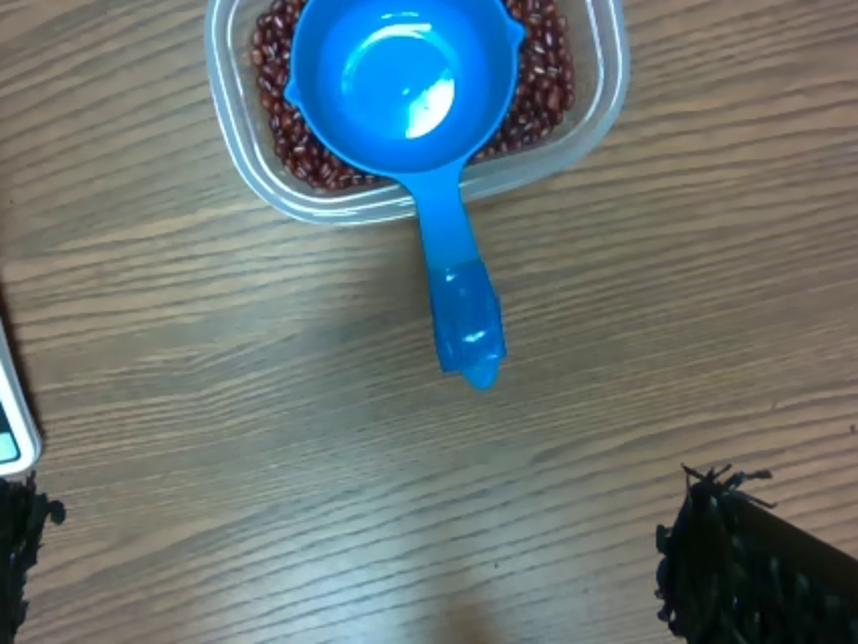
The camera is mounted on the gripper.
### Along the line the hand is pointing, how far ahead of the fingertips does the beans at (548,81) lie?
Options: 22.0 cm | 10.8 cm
22.0 cm

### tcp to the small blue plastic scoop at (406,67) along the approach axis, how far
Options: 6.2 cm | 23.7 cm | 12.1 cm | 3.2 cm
23.7 cm

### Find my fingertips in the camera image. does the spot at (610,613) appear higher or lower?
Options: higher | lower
lower

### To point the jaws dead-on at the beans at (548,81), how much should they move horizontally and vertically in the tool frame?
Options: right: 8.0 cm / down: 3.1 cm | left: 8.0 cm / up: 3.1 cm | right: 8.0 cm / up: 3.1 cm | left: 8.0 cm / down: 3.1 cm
right: 8.0 cm / up: 3.1 cm

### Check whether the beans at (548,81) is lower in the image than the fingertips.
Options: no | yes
no

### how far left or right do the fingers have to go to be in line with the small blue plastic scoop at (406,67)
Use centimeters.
right: 2.0 cm

